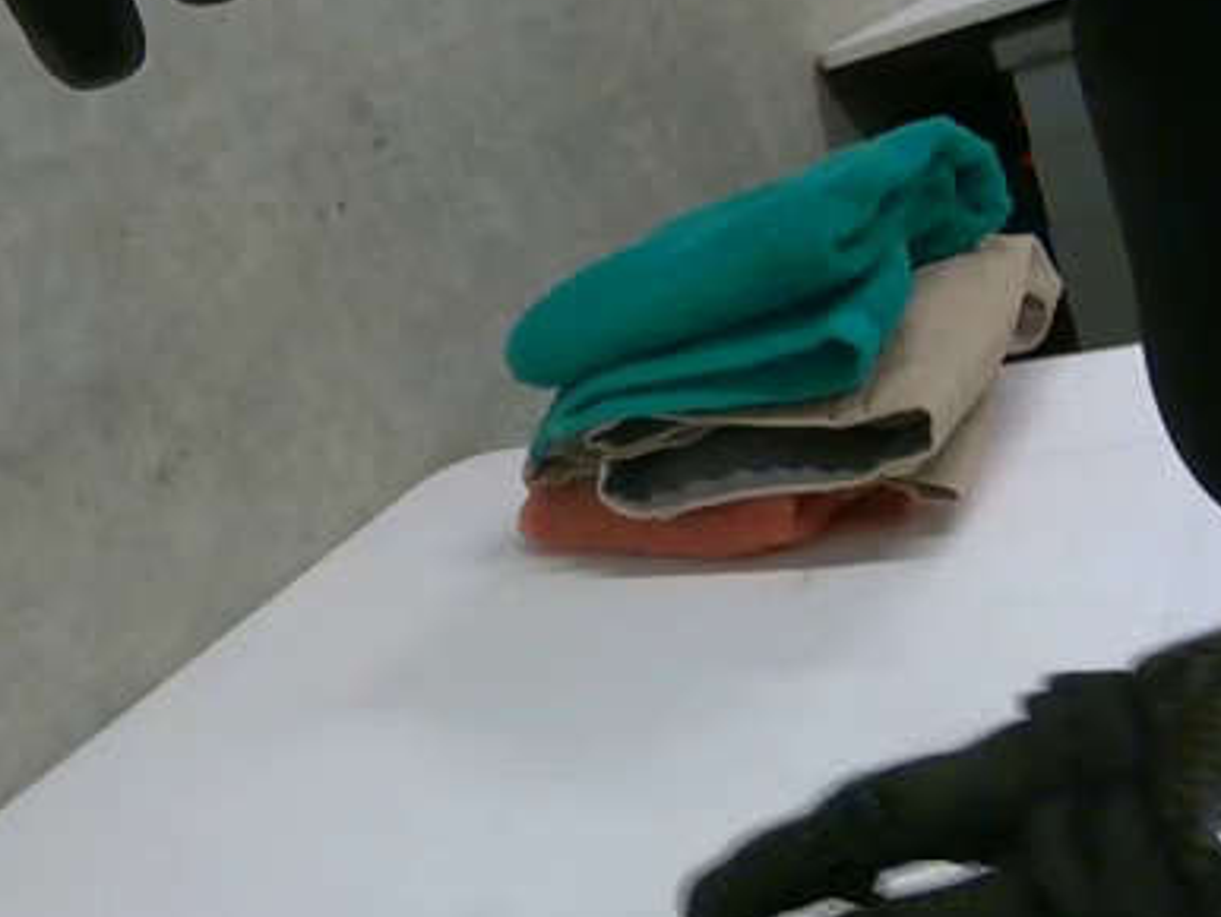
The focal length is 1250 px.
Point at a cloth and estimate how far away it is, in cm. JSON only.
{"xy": [770, 292], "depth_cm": 53.0}
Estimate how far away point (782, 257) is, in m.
0.518
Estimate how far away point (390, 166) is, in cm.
96.3
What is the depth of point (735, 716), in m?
0.465
